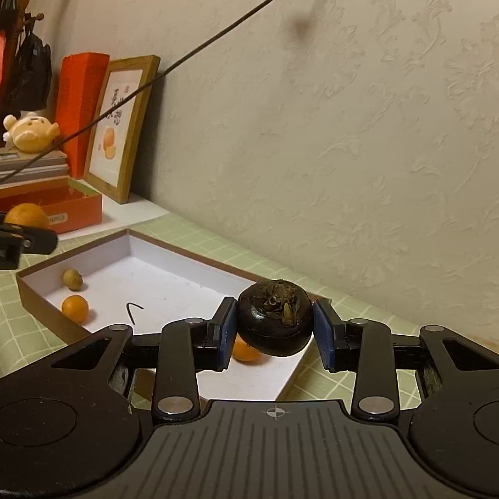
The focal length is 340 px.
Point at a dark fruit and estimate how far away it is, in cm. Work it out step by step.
Pixel: (274, 317)
Edge pixels: (275, 279), (275, 356)
Apparent size = 356 - 279 = 77 px
Physical size ~ 3.2 cm
Depth = focal length * physical size / apparent size = 340 * 3.2 / 77 = 14.1 cm
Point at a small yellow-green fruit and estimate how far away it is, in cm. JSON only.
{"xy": [72, 279], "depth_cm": 38.4}
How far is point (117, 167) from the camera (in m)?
0.74
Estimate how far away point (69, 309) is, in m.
0.32
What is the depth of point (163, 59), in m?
0.71
